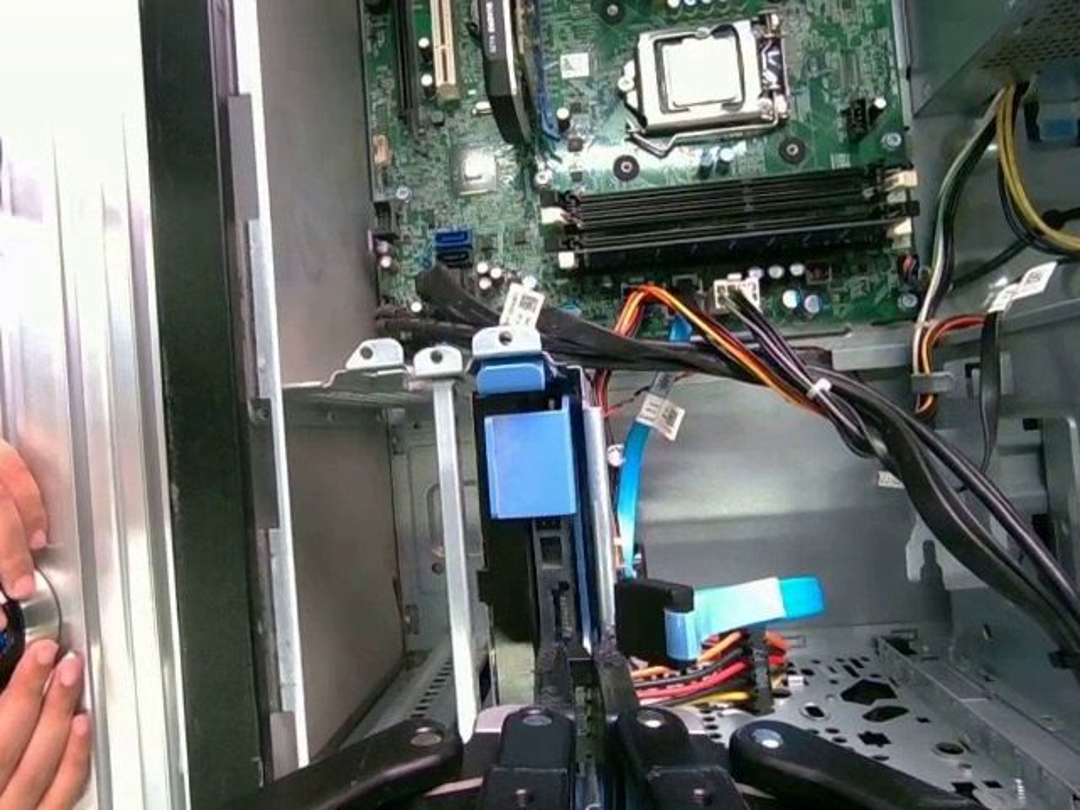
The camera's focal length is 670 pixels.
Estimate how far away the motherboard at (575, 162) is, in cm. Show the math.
Physical size ≈ 24.4 cm
Opposite edges: (372, 162), (907, 162)
Size in pixels = 907 - 372 = 535 px
Depth = focal length * physical size / size in pixels = 670 * 24.4 / 535 = 30.6 cm
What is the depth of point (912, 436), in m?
0.221
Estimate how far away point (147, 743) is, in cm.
34.1
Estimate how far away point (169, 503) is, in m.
0.158
